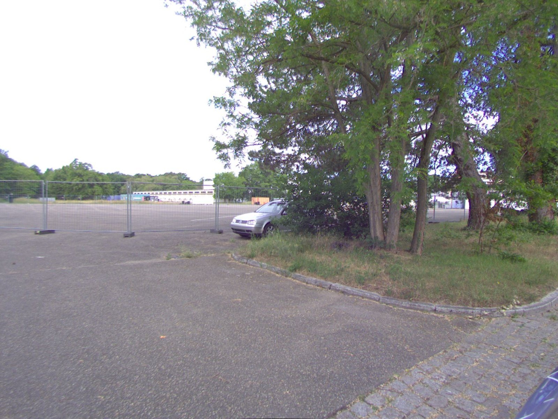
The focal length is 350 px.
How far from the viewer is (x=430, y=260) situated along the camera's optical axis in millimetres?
7592

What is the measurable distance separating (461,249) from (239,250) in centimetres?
638

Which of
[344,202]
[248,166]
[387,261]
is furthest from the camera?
[344,202]

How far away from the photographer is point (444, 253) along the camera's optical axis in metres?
9.04

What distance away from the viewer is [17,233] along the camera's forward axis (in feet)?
43.5

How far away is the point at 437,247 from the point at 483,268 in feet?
11.5

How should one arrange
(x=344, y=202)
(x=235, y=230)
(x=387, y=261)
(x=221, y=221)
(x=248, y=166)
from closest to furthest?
(x=387, y=261) → (x=248, y=166) → (x=344, y=202) → (x=235, y=230) → (x=221, y=221)

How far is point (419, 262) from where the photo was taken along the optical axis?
7554 millimetres

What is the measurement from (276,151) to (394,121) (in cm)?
1304

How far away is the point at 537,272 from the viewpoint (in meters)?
6.57

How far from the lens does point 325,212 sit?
11.3 metres

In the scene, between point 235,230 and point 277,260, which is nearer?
point 277,260

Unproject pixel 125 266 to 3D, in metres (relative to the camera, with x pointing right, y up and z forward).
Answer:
(-3.37, -1.21, 7.60)

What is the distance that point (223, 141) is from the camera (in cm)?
1022

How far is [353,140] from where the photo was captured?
467 centimetres

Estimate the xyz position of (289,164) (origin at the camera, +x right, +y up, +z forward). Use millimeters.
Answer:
(499, 2123, 16858)

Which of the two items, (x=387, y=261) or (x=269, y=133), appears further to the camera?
(x=269, y=133)

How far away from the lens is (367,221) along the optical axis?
1006cm

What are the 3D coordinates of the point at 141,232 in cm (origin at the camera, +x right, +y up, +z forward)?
(-558, -88, 1411)

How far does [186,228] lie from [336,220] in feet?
27.4

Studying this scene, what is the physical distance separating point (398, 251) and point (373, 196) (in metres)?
1.44

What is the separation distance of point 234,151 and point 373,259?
17.7ft
